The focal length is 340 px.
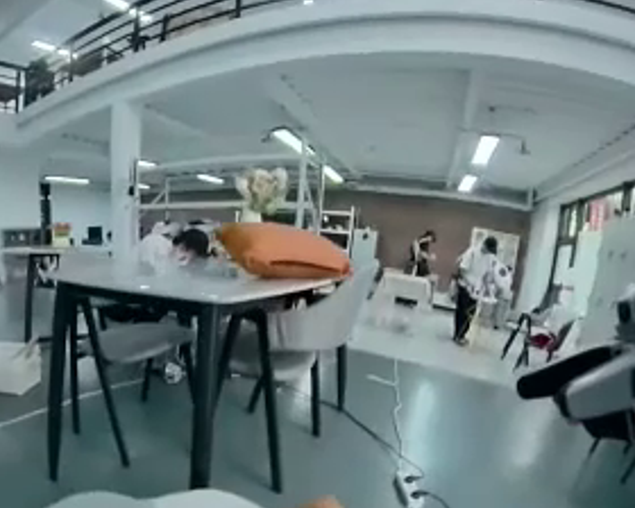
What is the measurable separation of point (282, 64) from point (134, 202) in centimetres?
207.7

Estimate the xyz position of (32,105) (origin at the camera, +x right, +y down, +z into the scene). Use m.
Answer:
(-3.661, -2.425, 3.812)

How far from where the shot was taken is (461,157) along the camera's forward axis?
553.3cm

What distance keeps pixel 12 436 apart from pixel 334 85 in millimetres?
4165

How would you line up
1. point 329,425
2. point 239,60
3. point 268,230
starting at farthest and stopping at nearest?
point 239,60, point 329,425, point 268,230

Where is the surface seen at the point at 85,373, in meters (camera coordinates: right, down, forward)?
(-1.327, 0.636, 1.579)

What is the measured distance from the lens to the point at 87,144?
17.820 ft

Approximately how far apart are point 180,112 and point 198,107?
1.093ft

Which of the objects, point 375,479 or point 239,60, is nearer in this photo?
point 375,479

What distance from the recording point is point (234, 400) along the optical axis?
5.189 feet

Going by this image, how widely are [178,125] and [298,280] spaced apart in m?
4.937

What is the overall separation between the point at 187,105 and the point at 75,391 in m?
4.203

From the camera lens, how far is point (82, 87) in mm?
3514

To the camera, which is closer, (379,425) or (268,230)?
(268,230)

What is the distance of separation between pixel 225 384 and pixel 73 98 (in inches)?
162.61

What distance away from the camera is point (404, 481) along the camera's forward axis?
1152 millimetres

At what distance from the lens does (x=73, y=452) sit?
2.918 ft

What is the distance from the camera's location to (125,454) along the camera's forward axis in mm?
899

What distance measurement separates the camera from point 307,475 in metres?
1.096

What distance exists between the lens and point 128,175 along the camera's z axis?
3.483m

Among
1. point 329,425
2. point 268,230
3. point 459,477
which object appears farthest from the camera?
point 329,425

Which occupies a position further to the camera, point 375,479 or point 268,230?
point 375,479

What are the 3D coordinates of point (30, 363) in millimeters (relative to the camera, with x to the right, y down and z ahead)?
(-1485, 498, 1309)
